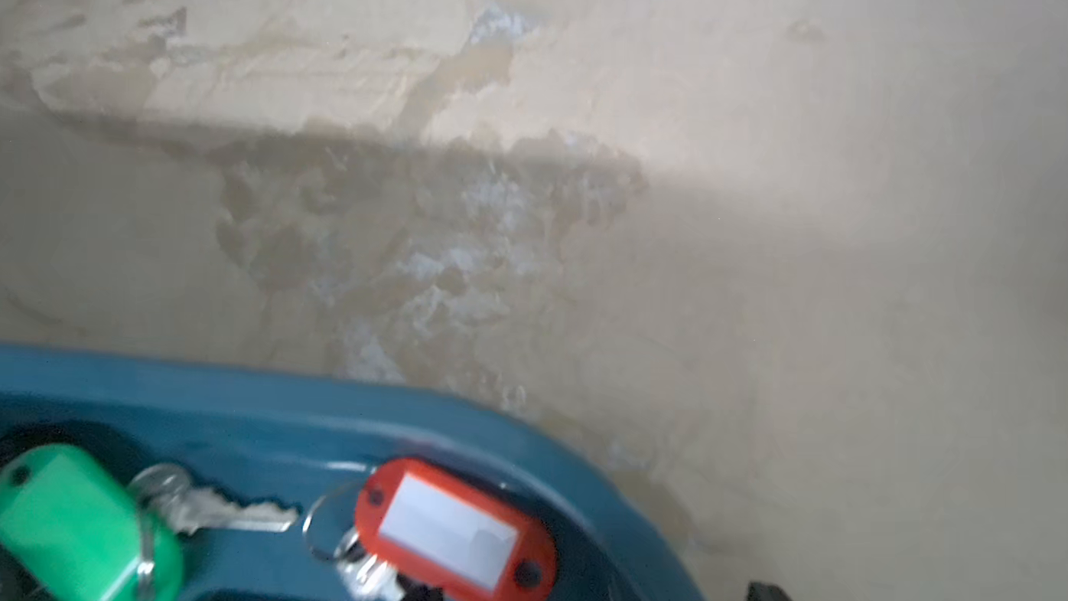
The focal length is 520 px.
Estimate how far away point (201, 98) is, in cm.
16.6
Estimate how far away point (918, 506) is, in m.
0.117
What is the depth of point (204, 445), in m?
0.137
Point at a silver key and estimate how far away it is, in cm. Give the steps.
Position in the image: (190, 507)
Endpoints: (130, 481), (267, 531)
Size in pixels = √((267 − 130)² + (531 − 481)²) = 146 px
Real size ≈ 3.8 cm
Distance = focal length × real size / size in pixels = 520 × 3.8 / 146 = 13.5 cm
